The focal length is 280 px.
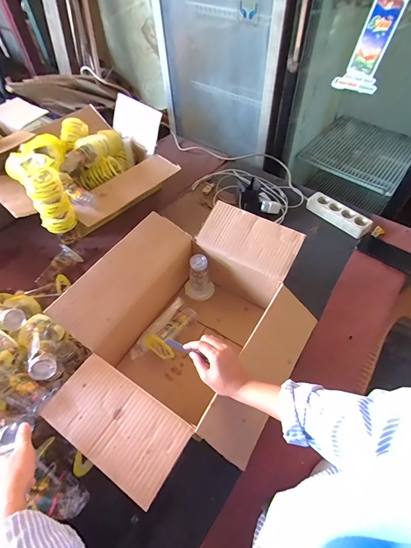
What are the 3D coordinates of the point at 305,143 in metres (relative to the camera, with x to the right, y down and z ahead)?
(0.397, -0.516, 1.121)

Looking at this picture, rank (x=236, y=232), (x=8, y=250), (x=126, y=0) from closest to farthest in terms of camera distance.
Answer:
1. (x=236, y=232)
2. (x=8, y=250)
3. (x=126, y=0)

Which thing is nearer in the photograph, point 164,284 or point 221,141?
point 164,284

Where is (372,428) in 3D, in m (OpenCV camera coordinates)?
(0.194, 0.180, 0.329)

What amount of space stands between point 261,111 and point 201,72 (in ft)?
0.985

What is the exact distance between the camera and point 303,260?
2.671 ft

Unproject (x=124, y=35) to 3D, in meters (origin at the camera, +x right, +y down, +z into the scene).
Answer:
(-0.464, -1.371, 1.633)

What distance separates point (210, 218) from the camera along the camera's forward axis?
675mm

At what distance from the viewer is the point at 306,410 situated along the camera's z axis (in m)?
0.391

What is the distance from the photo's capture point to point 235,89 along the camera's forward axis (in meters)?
1.051

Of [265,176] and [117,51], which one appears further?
[117,51]

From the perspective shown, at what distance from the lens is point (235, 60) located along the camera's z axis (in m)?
0.967

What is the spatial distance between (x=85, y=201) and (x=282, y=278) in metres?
0.533

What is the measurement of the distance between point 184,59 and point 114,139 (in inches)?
18.46

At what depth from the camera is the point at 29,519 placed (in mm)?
278

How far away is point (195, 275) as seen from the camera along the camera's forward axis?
0.673 meters

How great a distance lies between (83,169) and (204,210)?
1.285ft

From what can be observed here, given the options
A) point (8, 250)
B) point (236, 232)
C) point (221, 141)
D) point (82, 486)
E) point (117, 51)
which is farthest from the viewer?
point (117, 51)

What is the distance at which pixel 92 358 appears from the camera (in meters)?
0.515

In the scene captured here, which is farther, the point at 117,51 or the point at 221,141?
the point at 117,51

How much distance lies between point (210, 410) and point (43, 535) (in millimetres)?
261

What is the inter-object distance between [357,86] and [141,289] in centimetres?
80.5

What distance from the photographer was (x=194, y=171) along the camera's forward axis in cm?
115.3
